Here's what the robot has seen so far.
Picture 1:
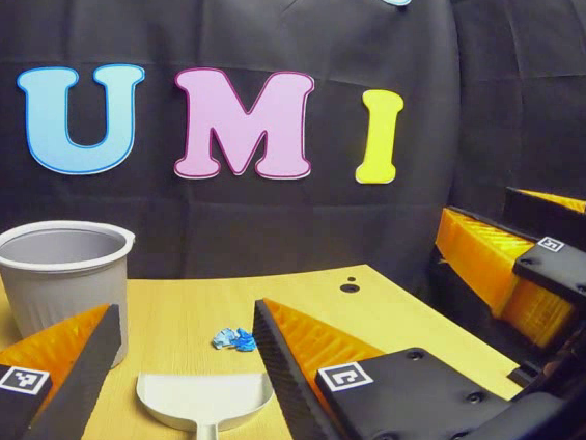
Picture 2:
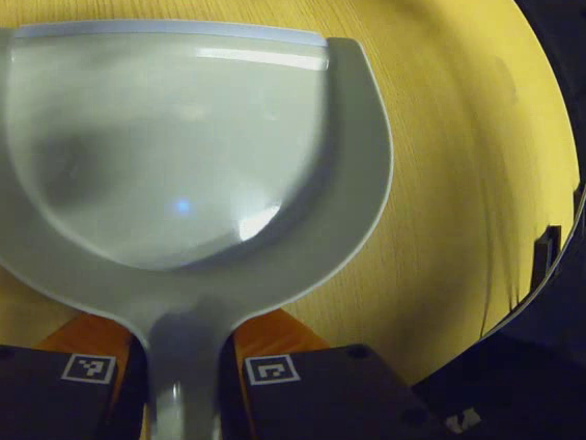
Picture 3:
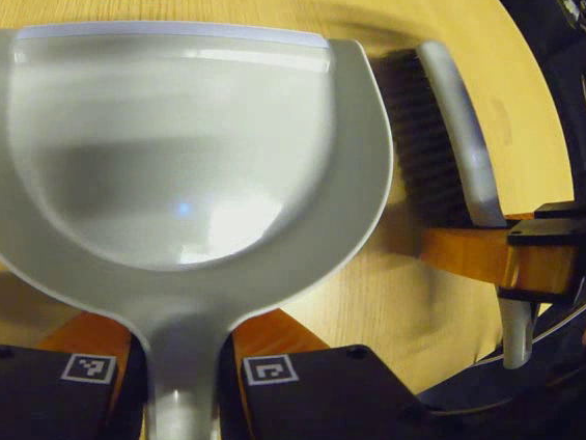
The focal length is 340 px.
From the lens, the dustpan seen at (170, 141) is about 0.137 m away.
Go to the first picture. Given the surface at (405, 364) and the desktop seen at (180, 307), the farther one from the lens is the desktop seen at (180, 307).
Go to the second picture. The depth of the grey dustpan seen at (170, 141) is 0.138 m.
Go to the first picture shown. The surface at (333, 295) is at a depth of 0.839 m.
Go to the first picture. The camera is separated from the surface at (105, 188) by 0.713 m.
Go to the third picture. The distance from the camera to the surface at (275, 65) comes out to 0.152 m.
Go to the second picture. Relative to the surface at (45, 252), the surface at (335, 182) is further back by 0.056 m.
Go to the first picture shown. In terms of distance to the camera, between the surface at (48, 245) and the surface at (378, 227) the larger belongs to the surface at (378, 227).
